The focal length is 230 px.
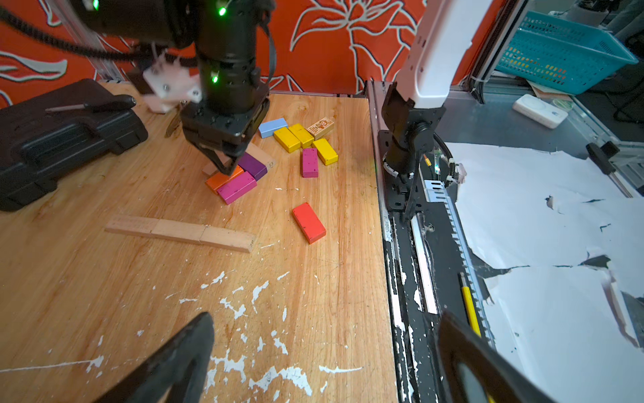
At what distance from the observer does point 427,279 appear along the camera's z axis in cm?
32.8

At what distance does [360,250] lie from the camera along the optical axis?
0.349 metres

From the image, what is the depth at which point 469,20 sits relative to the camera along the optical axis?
10.13 inches

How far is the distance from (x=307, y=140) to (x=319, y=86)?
0.909 feet

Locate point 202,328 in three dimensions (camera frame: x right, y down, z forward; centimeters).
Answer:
(-4.8, 4.9, 8.8)

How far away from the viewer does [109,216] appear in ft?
1.203

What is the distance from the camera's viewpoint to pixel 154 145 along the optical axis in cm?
46.5

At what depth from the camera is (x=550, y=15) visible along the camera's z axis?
0.669 metres

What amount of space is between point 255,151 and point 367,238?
26.5 centimetres

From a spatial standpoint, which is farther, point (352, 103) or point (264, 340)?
point (352, 103)

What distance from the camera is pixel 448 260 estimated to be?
1.131 feet

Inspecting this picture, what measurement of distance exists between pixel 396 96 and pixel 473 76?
0.434 m

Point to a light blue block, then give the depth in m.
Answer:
(272,127), 0.489 m

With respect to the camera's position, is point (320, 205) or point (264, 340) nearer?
point (264, 340)

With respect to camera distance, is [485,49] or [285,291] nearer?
[285,291]

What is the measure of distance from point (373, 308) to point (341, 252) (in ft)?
0.276

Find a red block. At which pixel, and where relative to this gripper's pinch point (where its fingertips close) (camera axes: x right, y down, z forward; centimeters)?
(308,222), offset (-2.8, -0.8, 26.3)

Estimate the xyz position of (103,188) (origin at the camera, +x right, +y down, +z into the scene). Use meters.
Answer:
(-0.393, -0.010, 0.398)

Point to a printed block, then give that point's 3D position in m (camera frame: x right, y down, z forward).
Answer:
[322, 126], at (-0.008, -0.139, 0.496)

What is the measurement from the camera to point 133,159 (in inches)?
17.38
